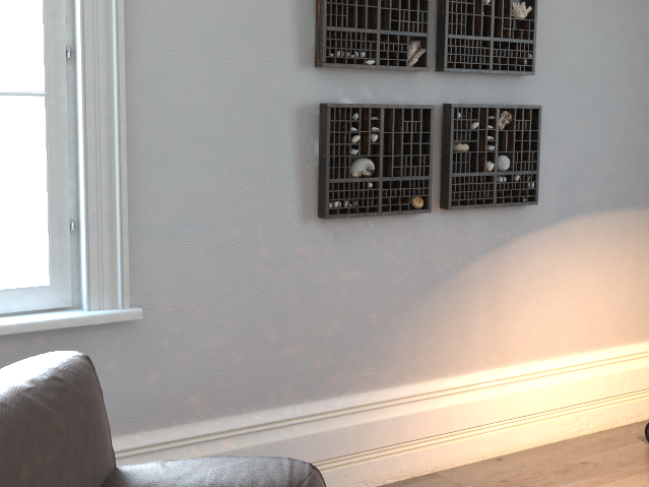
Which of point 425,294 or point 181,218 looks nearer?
point 181,218

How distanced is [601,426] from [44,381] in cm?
277

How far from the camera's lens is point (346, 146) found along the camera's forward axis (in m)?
3.26

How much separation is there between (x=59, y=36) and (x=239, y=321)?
3.66 feet

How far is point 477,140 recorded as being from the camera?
11.5 feet

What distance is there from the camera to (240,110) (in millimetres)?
3094

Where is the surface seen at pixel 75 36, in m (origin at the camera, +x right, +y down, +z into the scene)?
(-0.78, -0.65, 2.83)

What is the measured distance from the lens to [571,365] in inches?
155

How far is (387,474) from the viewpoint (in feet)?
11.5

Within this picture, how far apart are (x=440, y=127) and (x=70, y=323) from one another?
1.58 m

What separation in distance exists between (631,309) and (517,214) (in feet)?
2.76

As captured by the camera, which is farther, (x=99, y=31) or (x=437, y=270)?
(x=437, y=270)

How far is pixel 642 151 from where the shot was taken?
13.4 feet

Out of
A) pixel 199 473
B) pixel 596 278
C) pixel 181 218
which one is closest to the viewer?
pixel 199 473

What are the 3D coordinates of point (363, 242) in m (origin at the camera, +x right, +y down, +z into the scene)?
(0.15, 0.00, 3.39)

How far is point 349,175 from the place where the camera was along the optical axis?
3255 mm

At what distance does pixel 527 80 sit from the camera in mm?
3706

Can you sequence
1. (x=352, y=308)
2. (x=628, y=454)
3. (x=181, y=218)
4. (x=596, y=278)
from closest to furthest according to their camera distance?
1. (x=181, y=218)
2. (x=352, y=308)
3. (x=628, y=454)
4. (x=596, y=278)

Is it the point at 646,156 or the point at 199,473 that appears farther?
the point at 646,156

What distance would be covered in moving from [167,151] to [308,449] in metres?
1.19

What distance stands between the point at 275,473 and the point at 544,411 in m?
2.05

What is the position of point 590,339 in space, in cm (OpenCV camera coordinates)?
(119, 43, 402)

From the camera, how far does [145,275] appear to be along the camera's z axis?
2.99 m
